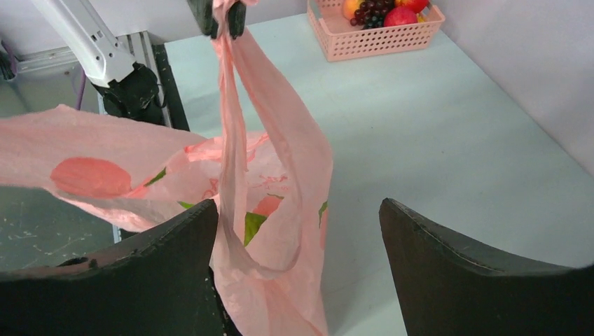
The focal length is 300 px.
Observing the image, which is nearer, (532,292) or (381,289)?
(532,292)

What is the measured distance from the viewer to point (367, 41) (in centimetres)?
69.3

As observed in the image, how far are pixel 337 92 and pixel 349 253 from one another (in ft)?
1.180

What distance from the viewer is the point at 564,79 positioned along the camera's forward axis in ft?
1.915

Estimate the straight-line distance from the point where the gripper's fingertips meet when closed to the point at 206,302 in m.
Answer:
0.374

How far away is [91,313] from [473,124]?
2.385 ft

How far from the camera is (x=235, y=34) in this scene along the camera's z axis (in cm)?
10.5

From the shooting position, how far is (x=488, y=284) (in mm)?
64

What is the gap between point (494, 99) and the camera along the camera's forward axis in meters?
0.685

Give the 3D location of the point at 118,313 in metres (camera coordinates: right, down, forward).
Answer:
(-0.041, 0.033, 0.068)

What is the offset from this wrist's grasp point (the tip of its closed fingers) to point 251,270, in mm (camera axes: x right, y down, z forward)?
(-23, 33, 0)

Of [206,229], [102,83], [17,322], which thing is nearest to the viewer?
[17,322]

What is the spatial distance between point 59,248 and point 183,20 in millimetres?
591

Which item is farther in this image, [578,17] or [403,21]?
[403,21]

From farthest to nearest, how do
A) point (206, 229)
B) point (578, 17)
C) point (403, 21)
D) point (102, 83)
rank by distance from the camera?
point (403, 21) > point (578, 17) > point (102, 83) > point (206, 229)

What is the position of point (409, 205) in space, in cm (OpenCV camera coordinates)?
(19.8, 6.5, 54.1)

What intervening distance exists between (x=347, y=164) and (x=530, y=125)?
1.393ft

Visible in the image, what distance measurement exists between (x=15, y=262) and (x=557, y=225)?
900mm

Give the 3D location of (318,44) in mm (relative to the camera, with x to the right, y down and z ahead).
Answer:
(48, -315, 757)

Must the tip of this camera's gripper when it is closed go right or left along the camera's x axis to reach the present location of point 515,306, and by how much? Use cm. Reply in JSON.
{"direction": "right", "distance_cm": 4.1}

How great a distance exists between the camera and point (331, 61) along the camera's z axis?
0.724m

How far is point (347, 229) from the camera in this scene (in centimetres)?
51.4

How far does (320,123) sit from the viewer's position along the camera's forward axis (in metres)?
0.624

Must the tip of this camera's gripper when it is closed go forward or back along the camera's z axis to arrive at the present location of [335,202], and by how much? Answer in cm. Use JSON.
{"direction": "forward", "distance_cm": 38.9}

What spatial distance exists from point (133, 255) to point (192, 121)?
583 millimetres

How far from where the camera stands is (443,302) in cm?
8.4

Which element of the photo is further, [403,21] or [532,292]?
[403,21]
